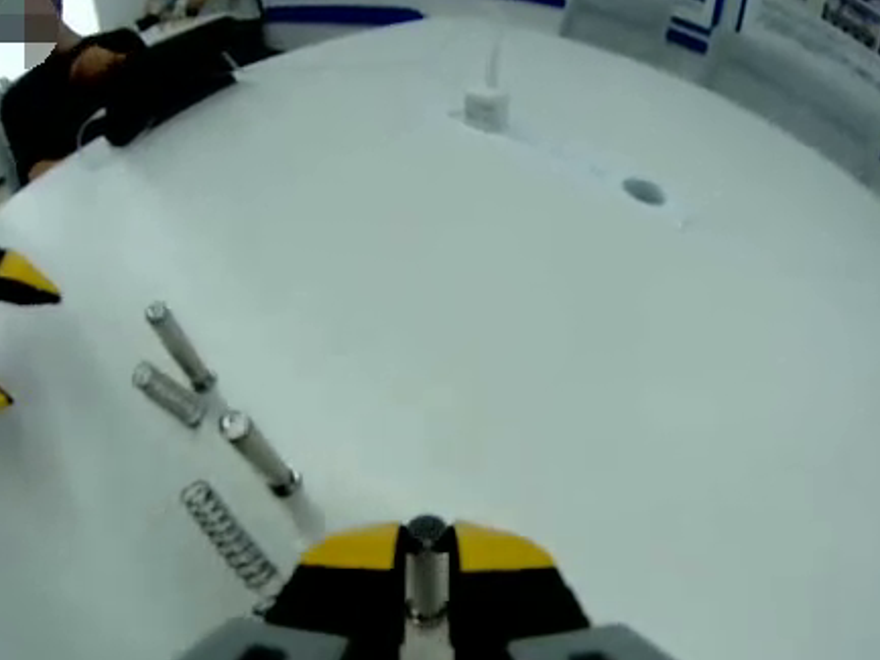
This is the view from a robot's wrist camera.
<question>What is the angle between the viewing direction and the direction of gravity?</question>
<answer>39°</answer>
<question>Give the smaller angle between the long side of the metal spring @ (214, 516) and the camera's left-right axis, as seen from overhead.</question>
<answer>41°</answer>
